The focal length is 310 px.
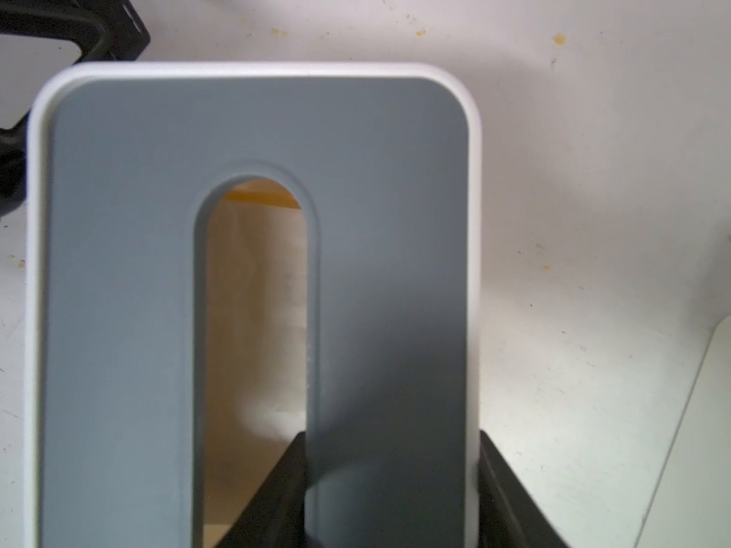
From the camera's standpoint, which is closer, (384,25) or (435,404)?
(435,404)

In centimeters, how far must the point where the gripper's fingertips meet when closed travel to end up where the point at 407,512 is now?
1.9

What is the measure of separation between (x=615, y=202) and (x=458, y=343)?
17.3 cm

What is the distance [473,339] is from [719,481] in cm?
23.0

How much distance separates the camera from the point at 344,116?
0.263 ft

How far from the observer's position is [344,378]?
0.079 meters

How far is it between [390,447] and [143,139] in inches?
3.85

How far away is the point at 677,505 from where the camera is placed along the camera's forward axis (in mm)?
171

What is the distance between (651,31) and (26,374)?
0.325 meters

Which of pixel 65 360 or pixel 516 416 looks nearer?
pixel 65 360

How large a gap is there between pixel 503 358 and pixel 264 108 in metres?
0.171

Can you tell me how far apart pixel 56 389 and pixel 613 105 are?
280 mm

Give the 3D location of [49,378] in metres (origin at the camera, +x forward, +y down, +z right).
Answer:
(0.086, 0.025, -0.082)

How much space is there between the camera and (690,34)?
6.93 inches

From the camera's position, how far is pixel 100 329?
85 millimetres

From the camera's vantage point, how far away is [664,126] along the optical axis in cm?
17.6

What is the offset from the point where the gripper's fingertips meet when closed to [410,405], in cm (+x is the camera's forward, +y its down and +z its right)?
(-1.7, -1.9, 0.4)

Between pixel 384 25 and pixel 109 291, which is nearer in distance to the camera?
pixel 109 291

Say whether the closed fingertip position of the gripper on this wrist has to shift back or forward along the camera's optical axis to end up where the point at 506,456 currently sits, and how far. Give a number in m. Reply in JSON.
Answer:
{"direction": "forward", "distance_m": 0.083}

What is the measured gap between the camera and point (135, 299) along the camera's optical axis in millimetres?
84

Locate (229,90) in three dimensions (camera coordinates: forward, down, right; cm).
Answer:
(8.3, -4.5, -3.5)

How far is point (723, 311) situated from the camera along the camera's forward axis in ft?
0.563

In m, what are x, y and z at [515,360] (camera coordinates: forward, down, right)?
(0.179, 0.048, 0.091)

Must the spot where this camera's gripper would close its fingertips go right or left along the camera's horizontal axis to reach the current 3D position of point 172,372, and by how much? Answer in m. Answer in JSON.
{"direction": "left", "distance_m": 0.057}

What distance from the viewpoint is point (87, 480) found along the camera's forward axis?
85 mm
